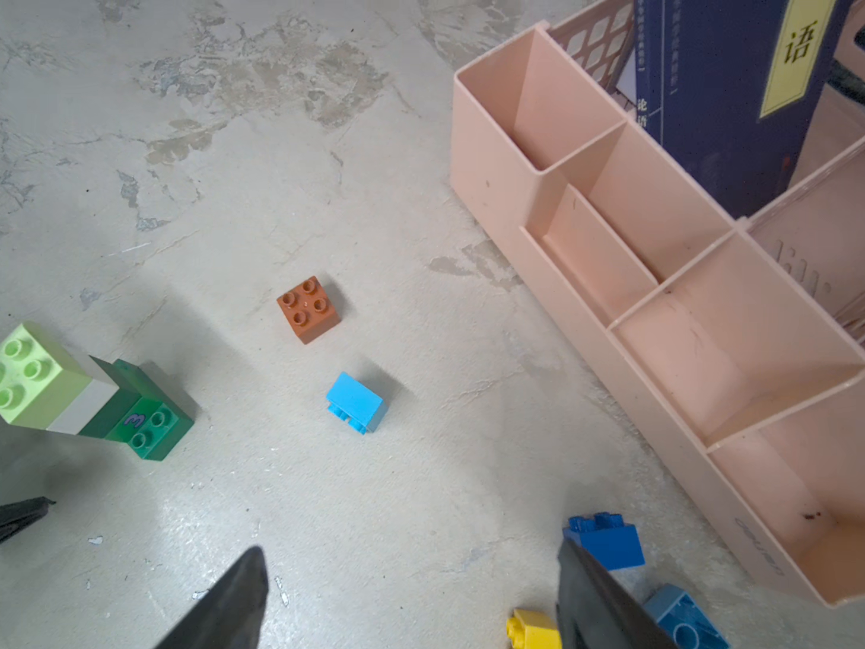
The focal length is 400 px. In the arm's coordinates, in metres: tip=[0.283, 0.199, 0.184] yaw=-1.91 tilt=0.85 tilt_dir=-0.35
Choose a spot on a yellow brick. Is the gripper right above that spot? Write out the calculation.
Yellow brick: pixel (532, 631)
Going straight down, the gripper lands at: (410, 546)
Error right in the picture ~ 0.064 m
Error up in the picture ~ -0.037 m
Picture right, in the arm's axes = (cos(yaw), sin(yaw)) = (cos(-1.91), sin(-1.91)) = (-0.333, -0.943)
Picture up, in the arm's axes = (-sin(yaw), cos(yaw)) = (0.943, -0.333)
Move = error right * picture right + error up * picture up = 0.064 * (-0.333, -0.943) + (-0.037) * (0.943, -0.333) = (-0.056, -0.048) m
Goal = tip + move = (0.283, 0.199) + (-0.056, -0.048) = (0.227, 0.151) m
Length of the move = sqrt((-0.056)**2 + (-0.048)**2) = 0.074 m
Lined up (within 0.02 m)? 0.074 >= 0.02, so no
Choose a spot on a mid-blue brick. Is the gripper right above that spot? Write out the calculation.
Mid-blue brick: pixel (358, 406)
Going straight down, the gripper lands at: (410, 546)
Error right in the picture ~ -0.034 m
Error up in the picture ~ 0.074 m
Picture right, in the arm's axes = (cos(yaw), sin(yaw)) = (cos(-1.91), sin(-1.91)) = (-0.333, -0.943)
Picture up, in the arm's axes = (-sin(yaw), cos(yaw)) = (0.943, -0.333)
Move = error right * picture right + error up * picture up = -0.034 * (-0.333, -0.943) + 0.074 * (0.943, -0.333) = (0.081, 0.007) m
Goal = tip + move = (0.283, 0.199) + (0.081, 0.007) = (0.364, 0.206) m
Length of the move = sqrt(0.081**2 + 0.007**2) = 0.081 m
Lined up (within 0.02 m)? 0.081 >= 0.02, so no
